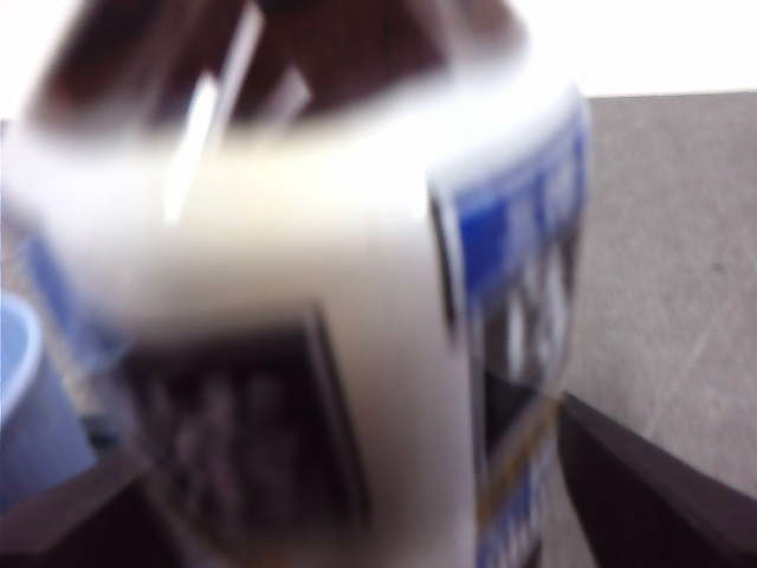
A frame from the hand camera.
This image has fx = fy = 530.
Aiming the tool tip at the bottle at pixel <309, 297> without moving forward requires 0.01 m left and 0.06 m up.
